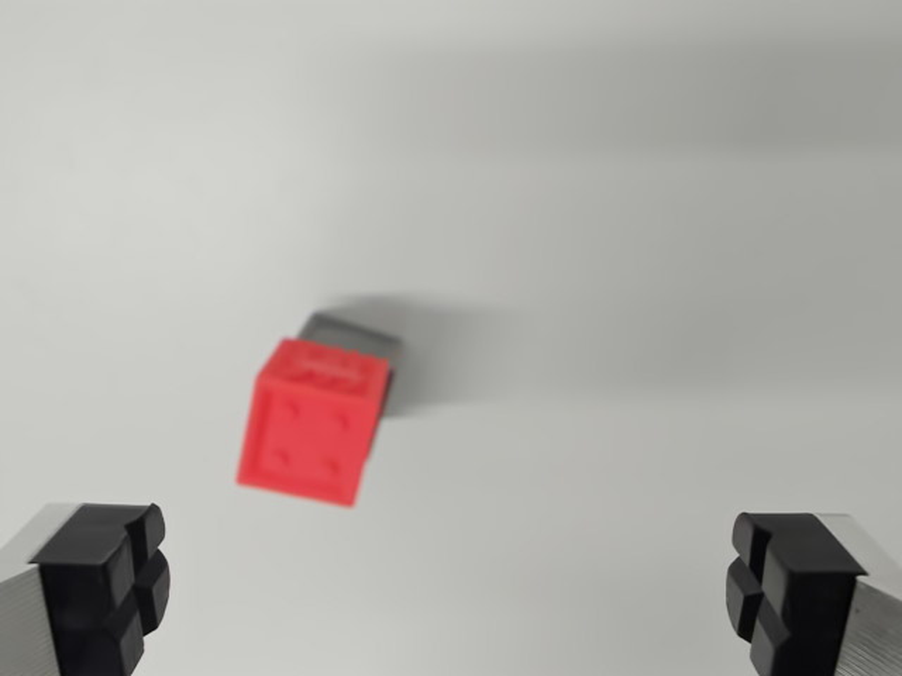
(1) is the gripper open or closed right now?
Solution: it's open, with a wide gap between the fingers.
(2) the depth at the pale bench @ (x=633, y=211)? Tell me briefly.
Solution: Looks like 39.3 cm.
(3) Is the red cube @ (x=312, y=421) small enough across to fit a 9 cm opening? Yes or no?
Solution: yes
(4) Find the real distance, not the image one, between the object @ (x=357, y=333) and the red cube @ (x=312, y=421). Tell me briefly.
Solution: That's roughly 9.8 cm.
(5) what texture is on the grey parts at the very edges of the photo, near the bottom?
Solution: they have fine parallel ridges.
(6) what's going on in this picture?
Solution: a red block with a grey piece behind it sits on a plain pale surface, with black-tipped gripper fingers at the two bottom corners.
